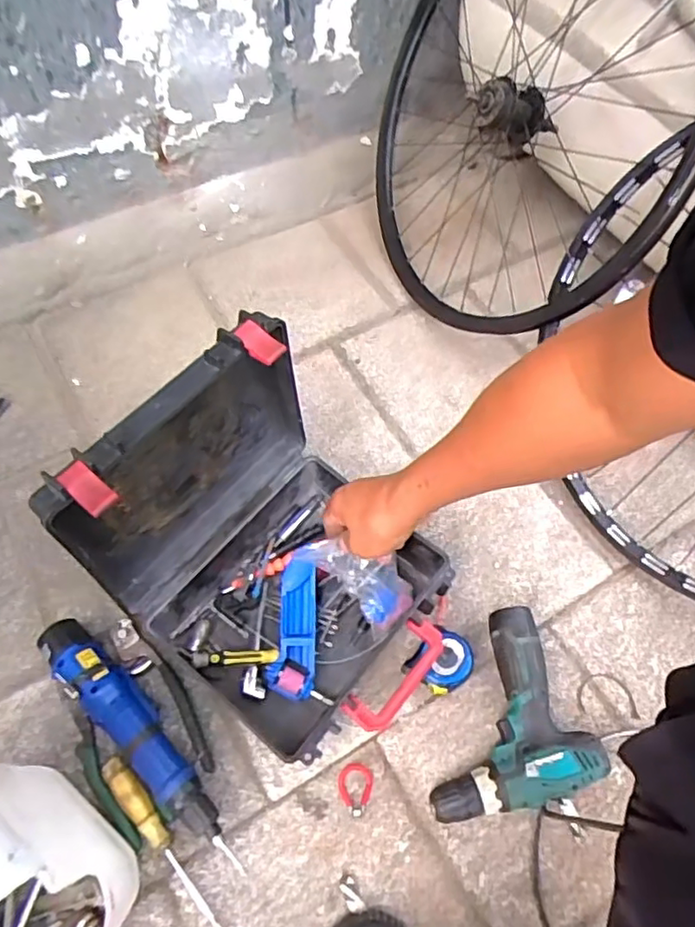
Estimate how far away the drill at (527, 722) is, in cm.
70.0
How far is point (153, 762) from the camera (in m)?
0.636
